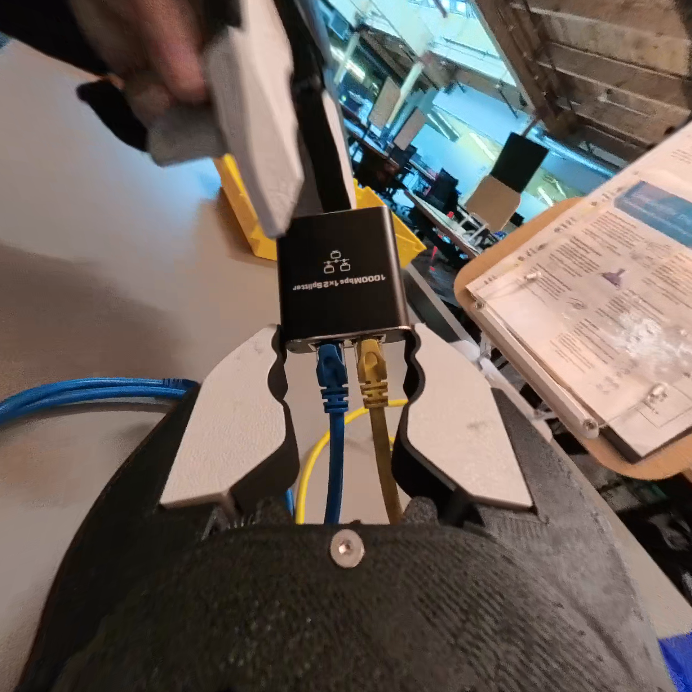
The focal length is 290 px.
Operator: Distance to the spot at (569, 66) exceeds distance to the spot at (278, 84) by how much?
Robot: 463.5 cm.
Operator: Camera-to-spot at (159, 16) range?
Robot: 9.7 cm.
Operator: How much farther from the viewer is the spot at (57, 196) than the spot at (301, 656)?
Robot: 22.0 cm.
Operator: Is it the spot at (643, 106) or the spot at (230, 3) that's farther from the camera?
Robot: The spot at (643, 106).
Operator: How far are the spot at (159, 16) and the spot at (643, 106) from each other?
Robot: 747.2 cm.
